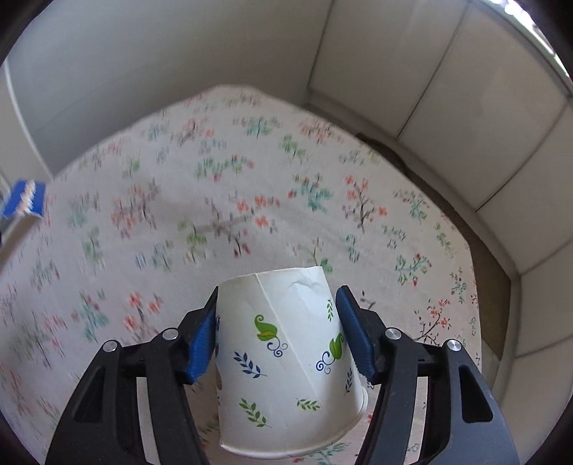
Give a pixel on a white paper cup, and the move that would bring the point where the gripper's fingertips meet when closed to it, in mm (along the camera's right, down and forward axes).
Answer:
(287, 358), offset (1, 9, -55)

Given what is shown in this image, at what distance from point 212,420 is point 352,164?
10.57 inches

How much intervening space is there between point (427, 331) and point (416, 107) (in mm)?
699

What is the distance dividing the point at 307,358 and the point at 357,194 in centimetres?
17.2

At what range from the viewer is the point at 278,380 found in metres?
0.069

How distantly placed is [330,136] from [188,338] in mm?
253

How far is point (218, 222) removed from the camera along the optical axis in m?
0.173

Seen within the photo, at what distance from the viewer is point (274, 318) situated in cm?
8.0

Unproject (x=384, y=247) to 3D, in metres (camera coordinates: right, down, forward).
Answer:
(0.093, 0.010, 0.187)

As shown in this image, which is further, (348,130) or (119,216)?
(348,130)

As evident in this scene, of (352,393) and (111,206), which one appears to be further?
(111,206)

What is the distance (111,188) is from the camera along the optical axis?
174 mm

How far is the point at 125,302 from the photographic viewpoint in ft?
0.437

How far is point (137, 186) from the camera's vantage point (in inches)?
7.02

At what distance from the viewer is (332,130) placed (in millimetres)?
250

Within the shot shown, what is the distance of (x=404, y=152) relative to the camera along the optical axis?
683 millimetres

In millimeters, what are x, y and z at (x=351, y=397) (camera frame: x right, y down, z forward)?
(31, 71, 75)

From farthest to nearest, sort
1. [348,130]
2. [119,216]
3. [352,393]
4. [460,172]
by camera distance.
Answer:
[348,130]
[460,172]
[119,216]
[352,393]
